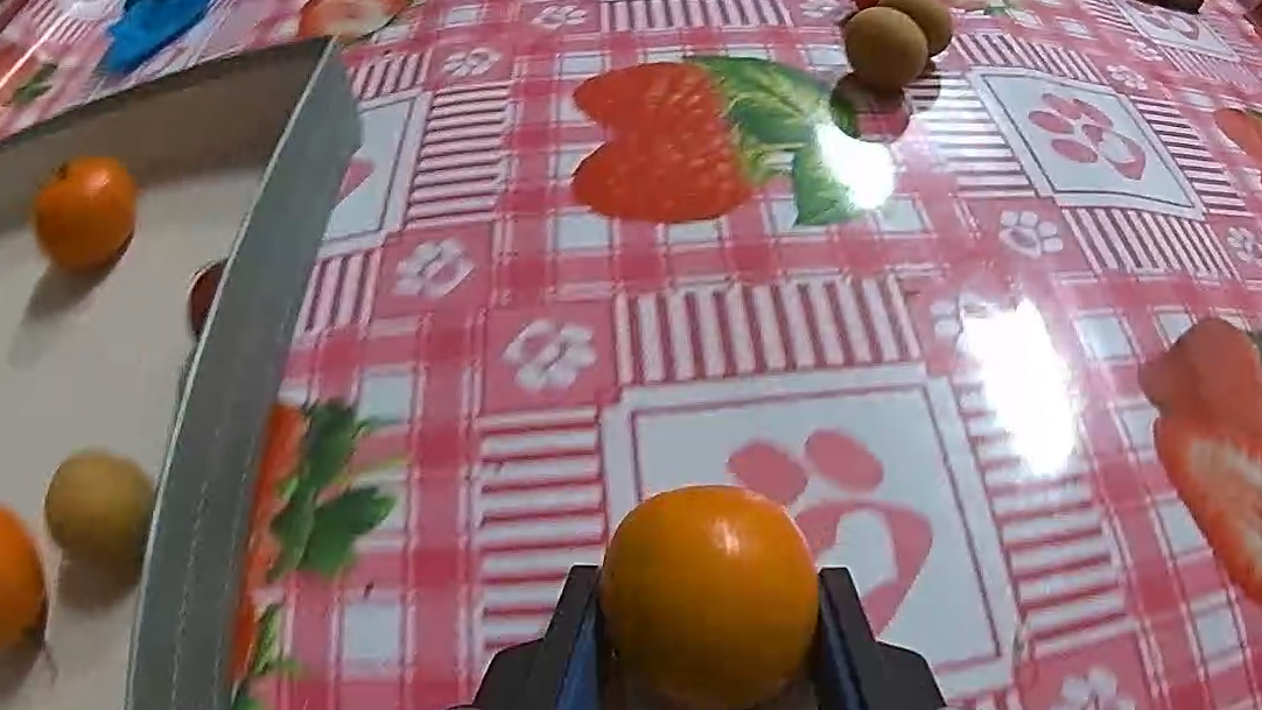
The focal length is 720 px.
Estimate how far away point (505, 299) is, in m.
0.16
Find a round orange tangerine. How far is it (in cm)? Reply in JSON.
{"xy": [708, 598], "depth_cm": 9.6}
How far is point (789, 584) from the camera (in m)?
0.10
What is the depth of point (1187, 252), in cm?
17.9
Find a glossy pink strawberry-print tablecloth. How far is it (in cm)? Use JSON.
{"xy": [958, 223], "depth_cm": 17.6}
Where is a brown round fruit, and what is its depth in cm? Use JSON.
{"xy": [98, 504], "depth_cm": 10.3}
